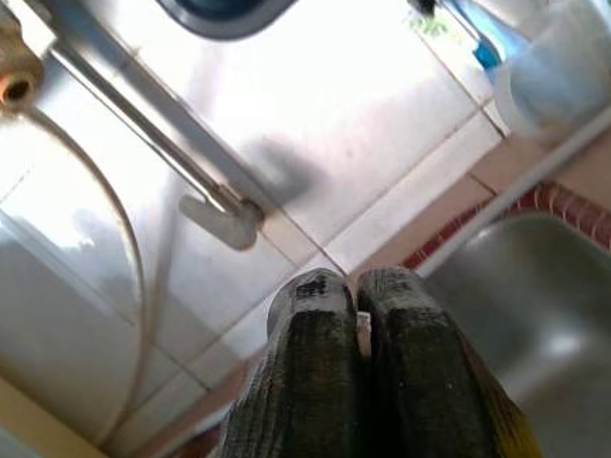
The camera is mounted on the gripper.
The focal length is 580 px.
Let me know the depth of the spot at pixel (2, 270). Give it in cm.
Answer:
54.5 centimeters
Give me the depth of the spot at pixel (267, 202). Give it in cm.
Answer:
52.2 centimeters
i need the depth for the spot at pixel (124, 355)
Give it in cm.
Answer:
56.8 centimeters
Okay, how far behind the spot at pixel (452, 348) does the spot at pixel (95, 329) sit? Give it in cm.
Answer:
49.2 centimeters
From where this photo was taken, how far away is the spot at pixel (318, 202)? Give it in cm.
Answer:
52.3 centimeters
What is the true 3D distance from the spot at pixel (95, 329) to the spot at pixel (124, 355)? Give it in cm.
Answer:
3.8 centimeters
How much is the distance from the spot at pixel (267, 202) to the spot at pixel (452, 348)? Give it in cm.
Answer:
45.8 centimeters
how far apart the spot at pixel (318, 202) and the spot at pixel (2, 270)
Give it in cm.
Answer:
31.2 centimeters
